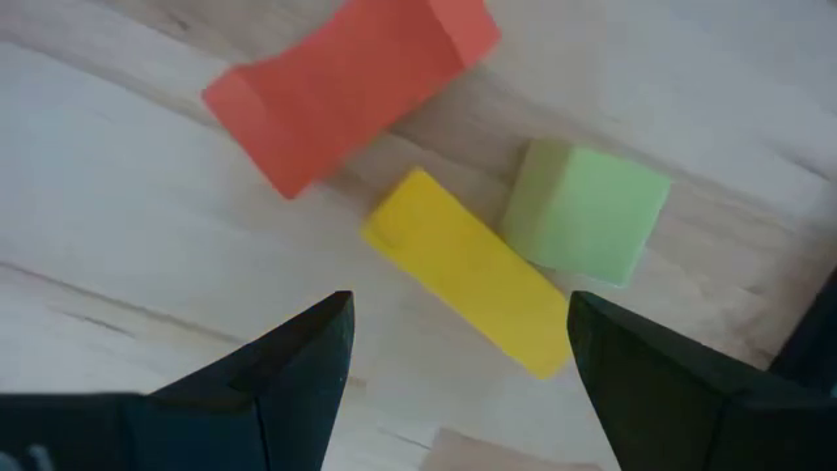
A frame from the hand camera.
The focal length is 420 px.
Aligning the claw with the light green block seen at column 586, row 212 in the gripper's own frame takes 28 millimeters to the right and 26 millimeters up.
To bring the jaws onto the yellow block seen at column 471, row 272 vertically in the wrist view, the gripper should travel 7 millimeters up.
Compared with the jaws, the red block seen at column 345, row 85 is off to the left.
